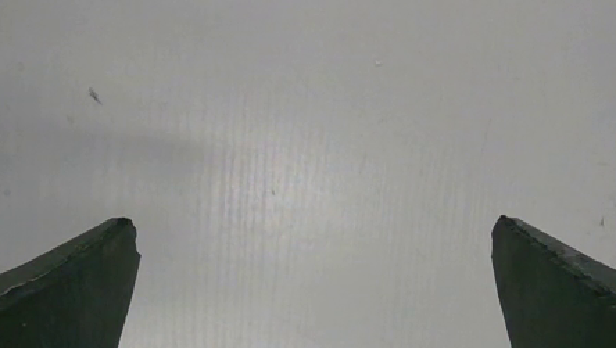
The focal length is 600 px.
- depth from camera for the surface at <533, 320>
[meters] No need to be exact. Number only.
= 0.12
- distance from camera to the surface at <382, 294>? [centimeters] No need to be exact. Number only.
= 31
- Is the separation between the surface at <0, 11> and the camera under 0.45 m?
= Yep.
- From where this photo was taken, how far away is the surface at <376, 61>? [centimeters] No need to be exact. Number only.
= 30
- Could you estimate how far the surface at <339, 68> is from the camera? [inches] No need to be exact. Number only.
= 11
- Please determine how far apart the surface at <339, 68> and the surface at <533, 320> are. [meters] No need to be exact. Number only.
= 0.19
